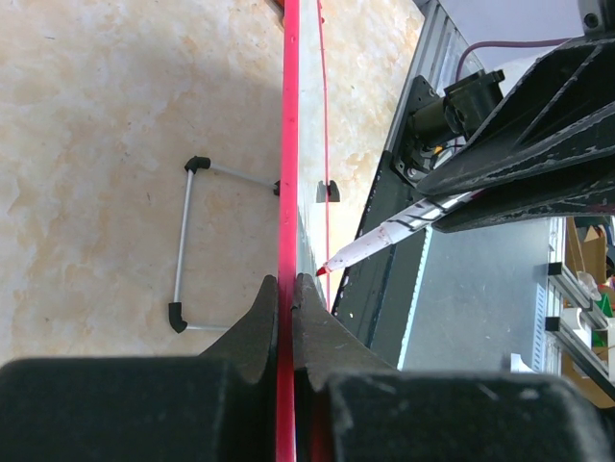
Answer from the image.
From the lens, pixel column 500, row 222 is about 6.3 in away.
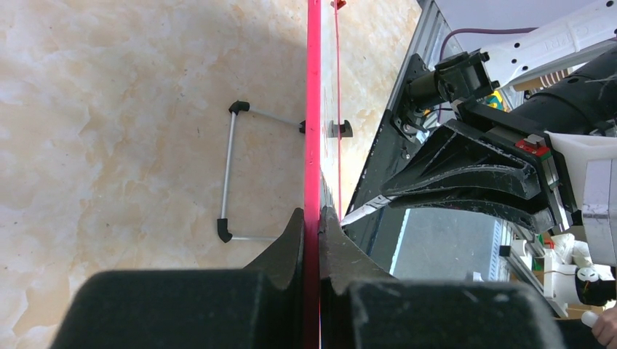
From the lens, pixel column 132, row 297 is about 1.3 in away.
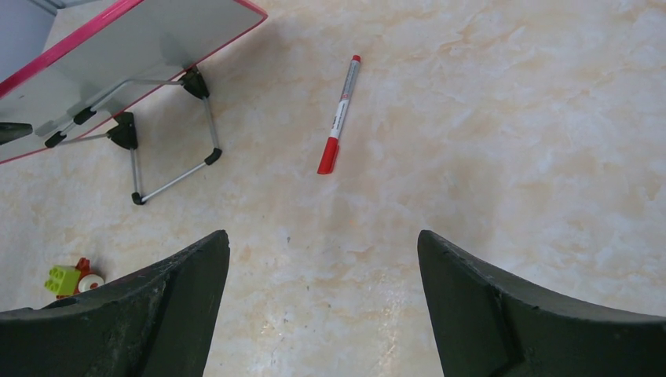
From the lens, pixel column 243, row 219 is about 15.8 in away.
